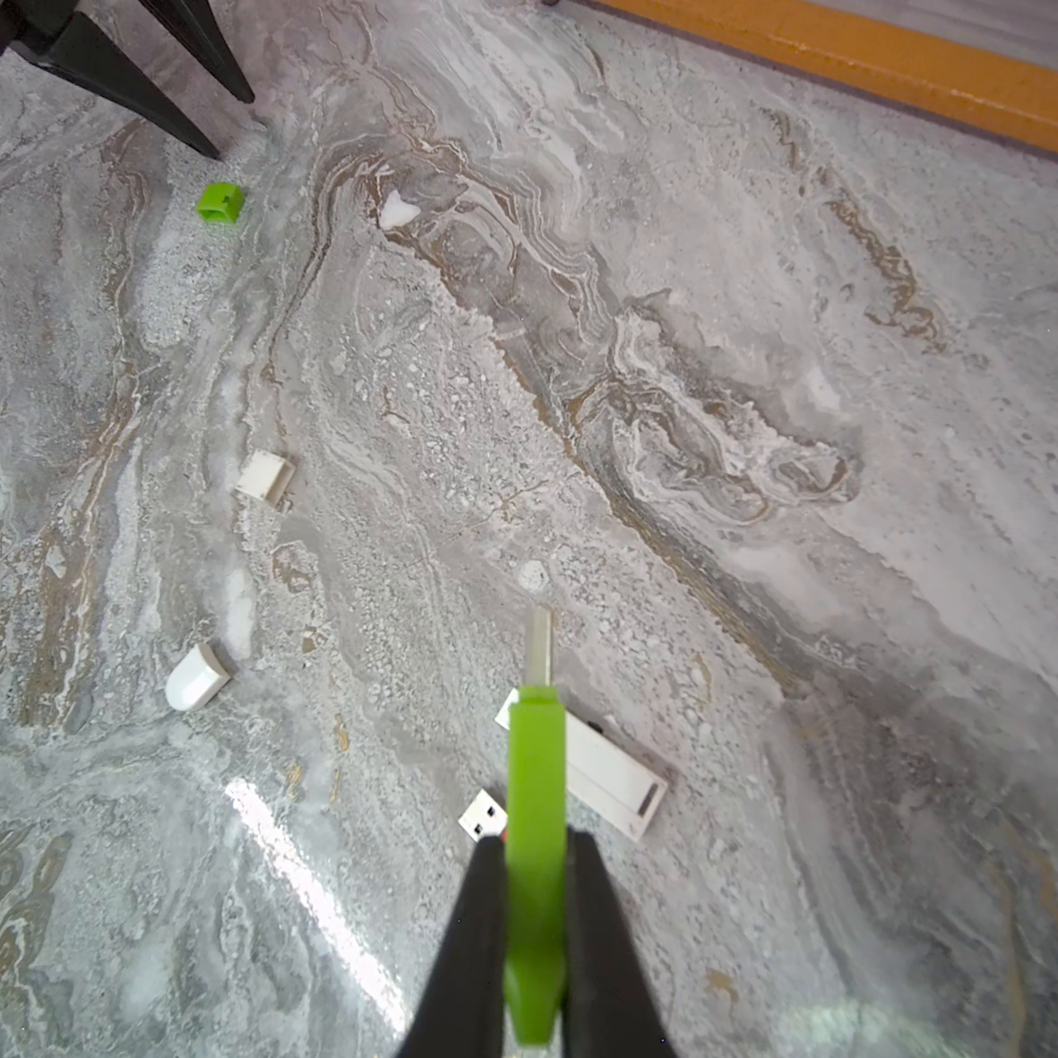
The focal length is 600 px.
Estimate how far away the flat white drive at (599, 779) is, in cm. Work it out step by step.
Physical span ~ 1.8 cm
Opposite edges: (583, 802), (621, 749)
Apparent span = sqrt((621 - 583)**2 + (802 - 749)**2) = 65 px
Distance = focal length * physical span / apparent span = 600 * 1.8 / 65 = 16.6 cm
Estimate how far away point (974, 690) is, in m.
0.169
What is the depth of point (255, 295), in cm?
27.9
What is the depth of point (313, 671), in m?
0.214
